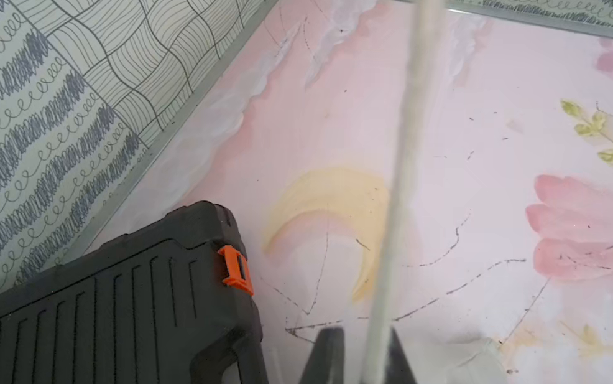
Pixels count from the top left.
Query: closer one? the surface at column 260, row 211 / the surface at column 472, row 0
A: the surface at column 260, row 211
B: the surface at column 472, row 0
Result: A: the surface at column 260, row 211
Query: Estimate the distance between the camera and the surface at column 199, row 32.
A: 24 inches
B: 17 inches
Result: A: 24 inches
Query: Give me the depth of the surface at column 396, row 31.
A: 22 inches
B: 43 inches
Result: A: 22 inches
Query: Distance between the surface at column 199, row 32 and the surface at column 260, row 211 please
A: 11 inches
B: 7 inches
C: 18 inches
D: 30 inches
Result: A: 11 inches
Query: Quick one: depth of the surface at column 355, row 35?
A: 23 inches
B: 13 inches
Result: A: 23 inches
